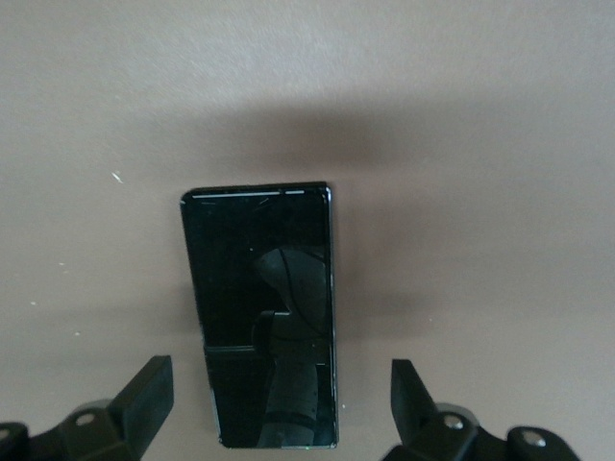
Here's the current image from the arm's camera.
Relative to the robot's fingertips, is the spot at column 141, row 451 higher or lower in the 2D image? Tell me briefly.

The spot at column 141, row 451 is lower in the 2D image.

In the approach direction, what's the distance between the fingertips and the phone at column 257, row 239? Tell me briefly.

Roughly 2.2 centimetres ahead of the tips.

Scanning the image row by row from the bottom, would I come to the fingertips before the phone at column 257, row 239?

Yes.

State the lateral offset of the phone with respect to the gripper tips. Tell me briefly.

Looks like 1.4 centimetres left.

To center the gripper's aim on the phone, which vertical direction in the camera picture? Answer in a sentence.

It has to go up to point at the phone.

